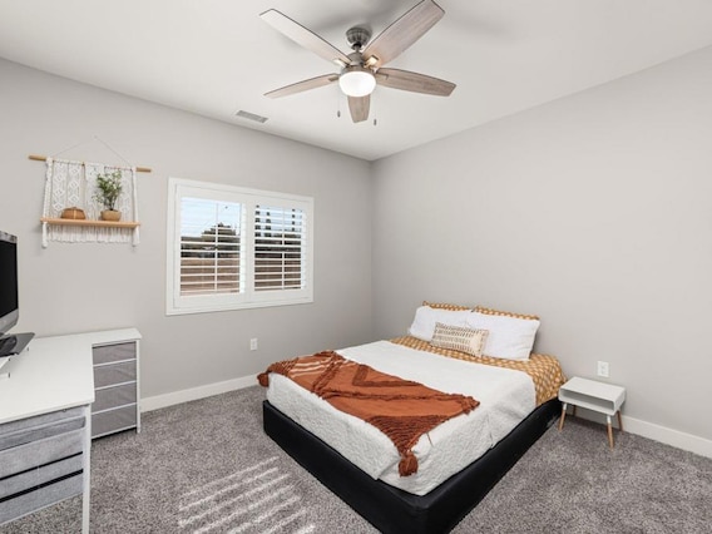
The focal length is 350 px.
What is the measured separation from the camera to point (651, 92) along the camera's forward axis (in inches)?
98.9

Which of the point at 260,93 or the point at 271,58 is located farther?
the point at 260,93

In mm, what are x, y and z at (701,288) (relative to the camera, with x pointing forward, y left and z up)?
(2327, -2358, -150)

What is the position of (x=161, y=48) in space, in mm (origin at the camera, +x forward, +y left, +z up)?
(2311, 1287, 1447)

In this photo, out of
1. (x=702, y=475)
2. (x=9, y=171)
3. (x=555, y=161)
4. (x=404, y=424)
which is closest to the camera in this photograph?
(x=404, y=424)

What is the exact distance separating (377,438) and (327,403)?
47cm

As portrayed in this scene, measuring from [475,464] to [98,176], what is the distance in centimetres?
343

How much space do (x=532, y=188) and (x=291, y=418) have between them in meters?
2.86

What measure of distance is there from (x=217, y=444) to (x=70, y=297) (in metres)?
1.63

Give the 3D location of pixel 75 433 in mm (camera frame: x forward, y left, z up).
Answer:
(1416, 1130, -671)

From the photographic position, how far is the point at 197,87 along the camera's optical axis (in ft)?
9.22

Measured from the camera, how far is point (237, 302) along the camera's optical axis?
11.8 ft

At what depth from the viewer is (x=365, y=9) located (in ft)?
6.32

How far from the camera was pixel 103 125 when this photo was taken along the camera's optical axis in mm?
2878

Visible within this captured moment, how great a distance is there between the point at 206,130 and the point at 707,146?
4.01m

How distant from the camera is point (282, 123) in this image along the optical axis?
3.53 metres

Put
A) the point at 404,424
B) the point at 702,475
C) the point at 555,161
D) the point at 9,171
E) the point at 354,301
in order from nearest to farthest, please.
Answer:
the point at 404,424 < the point at 702,475 < the point at 9,171 < the point at 555,161 < the point at 354,301

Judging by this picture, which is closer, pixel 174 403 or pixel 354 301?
pixel 174 403

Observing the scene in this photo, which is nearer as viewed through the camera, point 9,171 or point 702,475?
point 702,475

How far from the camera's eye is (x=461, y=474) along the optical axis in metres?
1.78

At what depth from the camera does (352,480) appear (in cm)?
184

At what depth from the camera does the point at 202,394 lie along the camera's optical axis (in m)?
3.38

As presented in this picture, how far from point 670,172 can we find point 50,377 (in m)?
3.96
